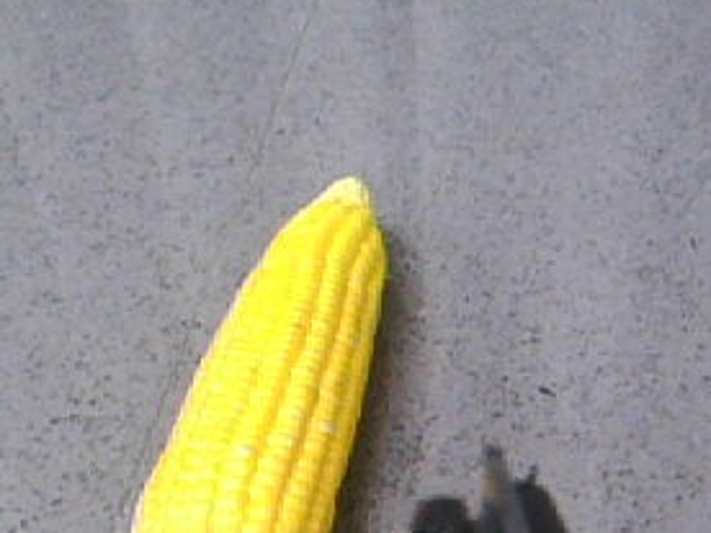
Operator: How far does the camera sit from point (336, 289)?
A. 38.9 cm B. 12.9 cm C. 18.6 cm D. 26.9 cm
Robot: A.
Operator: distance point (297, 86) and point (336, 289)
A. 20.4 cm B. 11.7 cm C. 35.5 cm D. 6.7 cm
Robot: A.
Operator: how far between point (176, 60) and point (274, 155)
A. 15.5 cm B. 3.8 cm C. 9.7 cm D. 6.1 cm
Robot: C.
